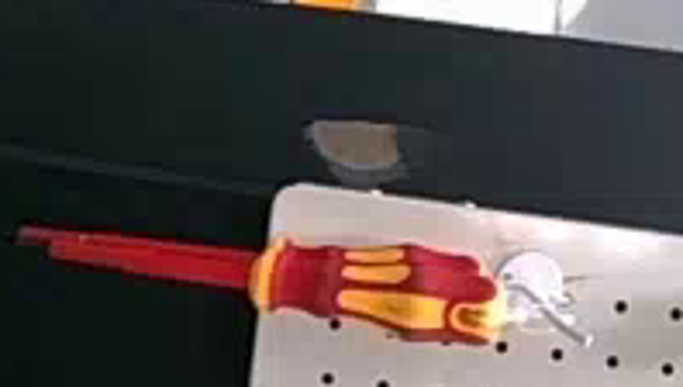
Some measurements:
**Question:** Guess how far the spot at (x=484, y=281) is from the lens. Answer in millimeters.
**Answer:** 291 millimeters

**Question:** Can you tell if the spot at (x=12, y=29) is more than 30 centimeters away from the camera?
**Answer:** yes

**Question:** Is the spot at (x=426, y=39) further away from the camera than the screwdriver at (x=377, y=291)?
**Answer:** yes

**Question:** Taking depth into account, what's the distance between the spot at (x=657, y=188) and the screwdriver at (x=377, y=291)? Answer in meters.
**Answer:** 0.209 meters

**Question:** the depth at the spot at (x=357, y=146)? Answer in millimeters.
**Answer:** 433 millimeters

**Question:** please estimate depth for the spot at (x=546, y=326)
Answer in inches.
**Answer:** 14.8 inches

